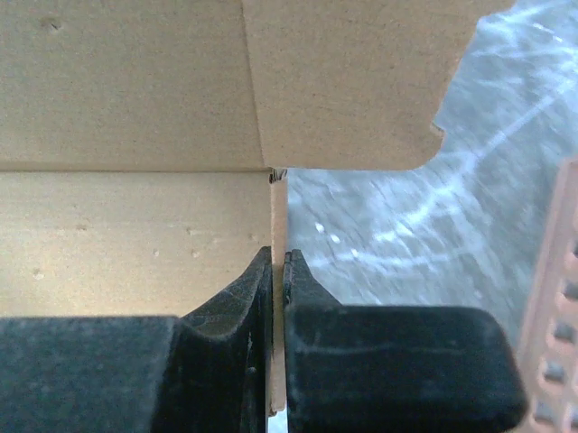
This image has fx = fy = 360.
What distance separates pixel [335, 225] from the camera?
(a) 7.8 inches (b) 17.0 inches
(a)
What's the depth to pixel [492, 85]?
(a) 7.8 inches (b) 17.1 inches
(a)
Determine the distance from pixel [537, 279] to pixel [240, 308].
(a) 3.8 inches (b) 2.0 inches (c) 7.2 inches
(c)
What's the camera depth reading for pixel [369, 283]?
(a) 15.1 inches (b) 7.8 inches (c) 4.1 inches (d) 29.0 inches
(b)
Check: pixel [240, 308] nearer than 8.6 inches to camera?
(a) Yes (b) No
(a)
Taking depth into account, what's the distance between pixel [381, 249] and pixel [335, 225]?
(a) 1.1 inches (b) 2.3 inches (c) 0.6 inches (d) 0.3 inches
(a)
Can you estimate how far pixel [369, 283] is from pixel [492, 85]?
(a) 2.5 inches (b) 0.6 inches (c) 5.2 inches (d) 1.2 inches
(c)
